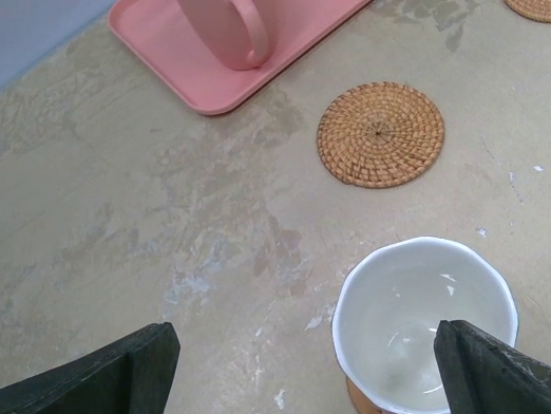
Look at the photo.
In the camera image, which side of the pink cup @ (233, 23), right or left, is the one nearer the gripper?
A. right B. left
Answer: A
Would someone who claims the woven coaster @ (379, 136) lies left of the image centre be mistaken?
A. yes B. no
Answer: A
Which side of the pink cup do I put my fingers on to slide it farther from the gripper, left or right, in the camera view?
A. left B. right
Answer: B
